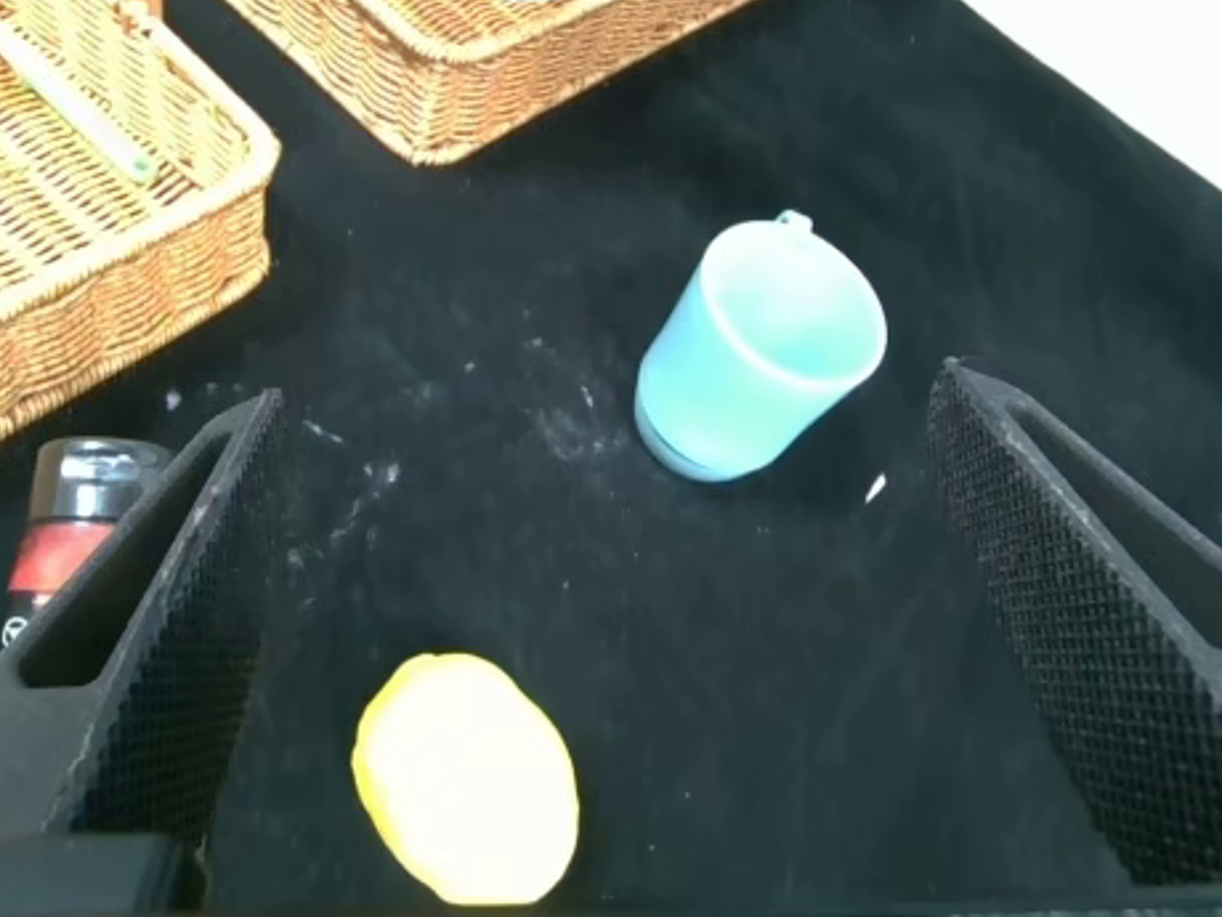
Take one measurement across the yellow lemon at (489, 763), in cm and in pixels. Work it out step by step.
True span: about 5.9 cm
Endpoints: (396, 857), (542, 711)
Span in pixels = sqrt((542 - 396)^2 + (857 - 711)^2) = 206 px
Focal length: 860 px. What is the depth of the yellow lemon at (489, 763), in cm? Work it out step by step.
Depth = focal length * true span / span in pixels = 860 * 5.9 / 206 = 24.6 cm
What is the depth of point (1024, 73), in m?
0.669
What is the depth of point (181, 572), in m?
0.090
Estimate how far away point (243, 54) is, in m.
0.445
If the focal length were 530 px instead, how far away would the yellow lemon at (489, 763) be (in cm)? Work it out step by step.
Depth = focal length * true span / span in pixels = 530 * 5.9 / 206 = 15.2 cm
